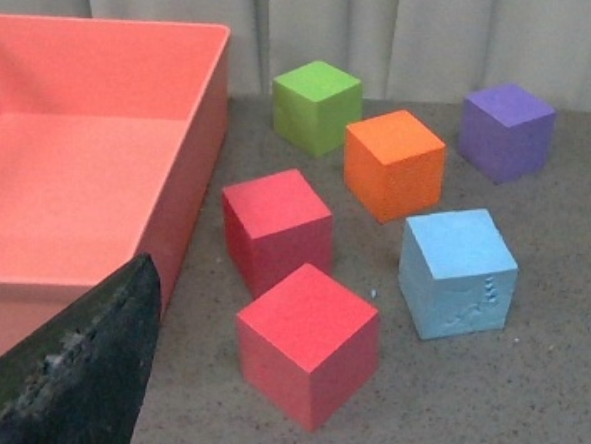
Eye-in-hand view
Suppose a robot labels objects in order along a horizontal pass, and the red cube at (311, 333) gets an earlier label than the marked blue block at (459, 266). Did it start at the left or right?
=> left
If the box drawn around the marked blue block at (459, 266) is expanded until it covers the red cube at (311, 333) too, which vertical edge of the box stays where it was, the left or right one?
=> right
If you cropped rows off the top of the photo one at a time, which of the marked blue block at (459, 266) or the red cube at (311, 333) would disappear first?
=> the marked blue block
